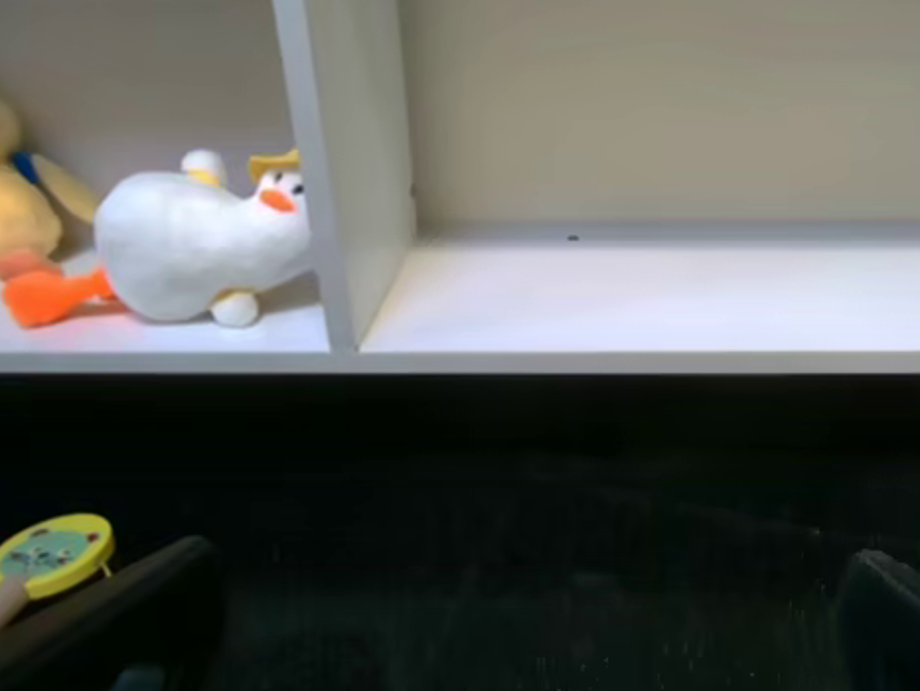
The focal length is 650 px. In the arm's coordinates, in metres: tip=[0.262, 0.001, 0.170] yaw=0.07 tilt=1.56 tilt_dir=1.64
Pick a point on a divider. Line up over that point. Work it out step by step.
Divider: at (350, 172)
Where the gripper would land: below the image
Error right in the image ≈ -0.092 m
Error up in the image ≈ 0.237 m
Image right, in the arm's axes = (cos(yaw), sin(yaw)) = (cos(0.07), sin(0.07)) = (0.998, 0.070)
Image up, in the arm's axes = (-sin(yaw), cos(yaw)) = (-0.070, 0.998)
Move = error right × image right + error up × image up = -0.092 × (0.998, 0.070) + 0.237 × (-0.070, 0.998) = (-0.108, 0.230) m
Target = tip + move = (0.262, 0.001) + (-0.108, 0.230) = (0.154, 0.231) m
Length of the move = √((-0.108)² + 0.230²) = 0.254 m
Already lined up (within 0.02 m)? 0.254 ≥ 0.02, so no
